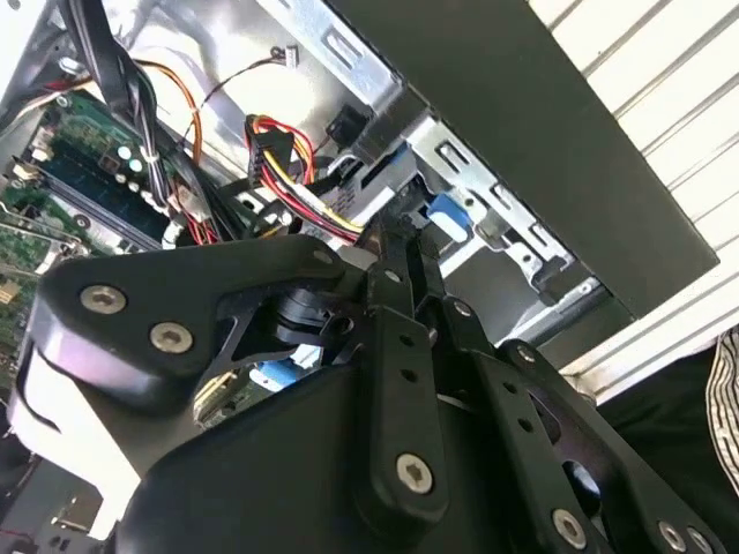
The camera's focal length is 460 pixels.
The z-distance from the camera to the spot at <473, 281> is 27.0 cm.
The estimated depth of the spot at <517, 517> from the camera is 6.7 cm.
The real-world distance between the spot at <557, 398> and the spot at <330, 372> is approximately 5.7 cm.
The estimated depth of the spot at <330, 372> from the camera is 8.3 cm.
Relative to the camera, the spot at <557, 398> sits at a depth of 10.6 cm.
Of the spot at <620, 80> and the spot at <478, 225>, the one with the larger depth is the spot at <620, 80>.
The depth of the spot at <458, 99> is 13.3 cm.
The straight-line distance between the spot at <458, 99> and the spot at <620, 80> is 23.7 cm.
